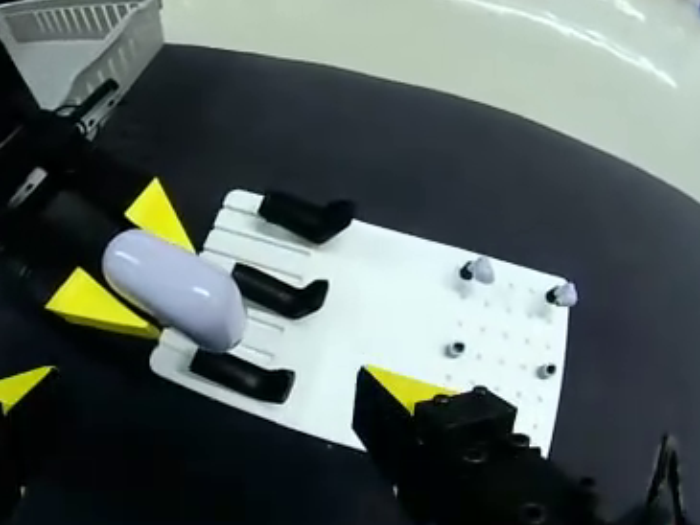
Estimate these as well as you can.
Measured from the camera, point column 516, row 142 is 14.9 inches away.
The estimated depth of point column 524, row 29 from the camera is 72.9 inches.
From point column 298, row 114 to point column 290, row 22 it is 66.4 inches.
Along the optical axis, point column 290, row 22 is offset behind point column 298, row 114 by 52.7 inches.
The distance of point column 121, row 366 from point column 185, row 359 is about 1.9 inches.
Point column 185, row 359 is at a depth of 10.0 inches.
